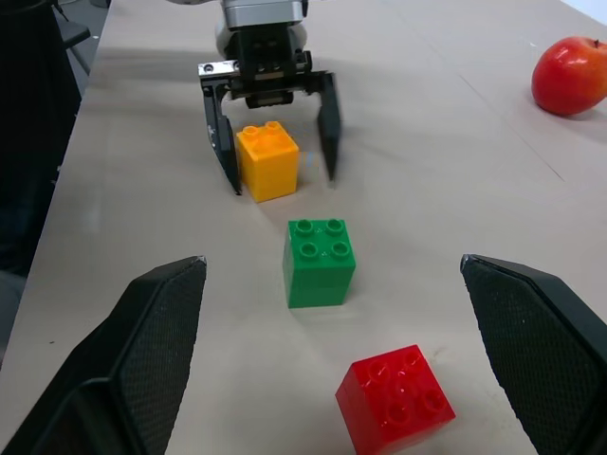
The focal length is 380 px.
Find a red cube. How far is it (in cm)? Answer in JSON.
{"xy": [394, 399], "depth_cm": 13.6}
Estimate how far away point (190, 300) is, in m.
0.089
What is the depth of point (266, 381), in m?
0.171
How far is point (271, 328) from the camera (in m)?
0.191
